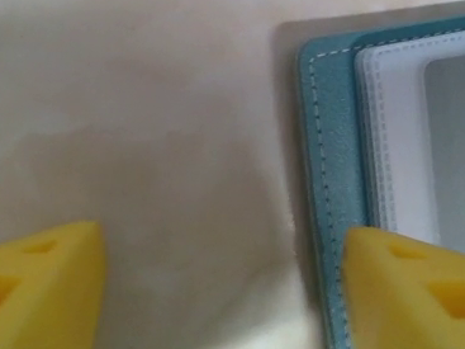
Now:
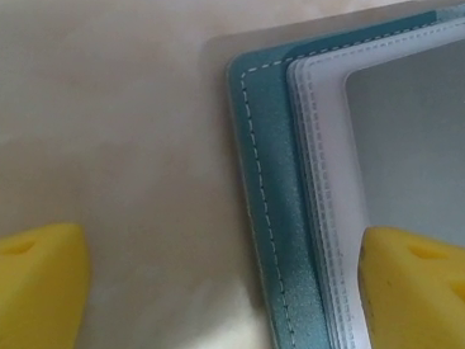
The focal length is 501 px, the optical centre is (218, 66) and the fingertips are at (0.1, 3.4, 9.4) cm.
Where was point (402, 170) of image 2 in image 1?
out of view
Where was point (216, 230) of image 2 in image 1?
[276, 221]
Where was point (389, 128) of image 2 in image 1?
[455, 128]
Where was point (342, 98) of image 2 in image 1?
[409, 89]
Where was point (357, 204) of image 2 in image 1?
[424, 200]
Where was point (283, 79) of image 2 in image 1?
[350, 66]
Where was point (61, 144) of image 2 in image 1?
[130, 132]
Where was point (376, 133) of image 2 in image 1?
[446, 129]
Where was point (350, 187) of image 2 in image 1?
[414, 181]
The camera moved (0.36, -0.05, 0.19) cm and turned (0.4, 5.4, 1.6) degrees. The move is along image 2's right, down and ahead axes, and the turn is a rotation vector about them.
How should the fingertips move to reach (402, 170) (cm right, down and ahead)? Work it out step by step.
Same point in image 1: out of view, so can't triangulate
Depth: about 11.6 cm
Right of the camera = (x - centre x) * depth / focal length = (402 - 218) * 11.6 / 501 = 4.3 cm
Down from the camera = (y - centre y) * depth / focal length = (170 - 66) * 11.6 / 501 = 2.4 cm
Offset = (right, down, depth) - fingertips = (4.3, 2.4, 11.6) - (0.1, 3.4, 9.4) = (4.2, -1.0, 2.2) cm
Would the fingertips close on that exact spot? no
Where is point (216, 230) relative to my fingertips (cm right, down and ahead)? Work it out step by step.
Same point in image 1: (276, 221)
Lens distortion: small
Without the rotation = (276, 221) rotated by (-0.4, -5.4, -1.6) degrees = (233, 223)
Shift in x = 233 - 216 = 17 px
Pixels from centre = 233 - 218 = 15 px
Depth = (focal length * move right - pixels from centre * move ahead) / shift = (501 * 0.36 - 15 * 0.19) / 17 = (180.36 - 2.85) / 17 = 177.51 / 17 = 10.4 cm
Right of the camera = (x - centre x) * depth / focal length = (216 - 218) * 10.4 / 501 = 0.0 cm
Down from the camera = (y - centre y) * depth / focal length = (230 - 66) * 10.4 / 501 = 3.4 cm
Offset = (right, down, depth) - fingertips = (0.0, 3.4, 10.4) - (0.1, 3.4, 9.4) = (-0.1, 0.0, 1.0) cm
Would the fingertips close on that exact spot? maybe
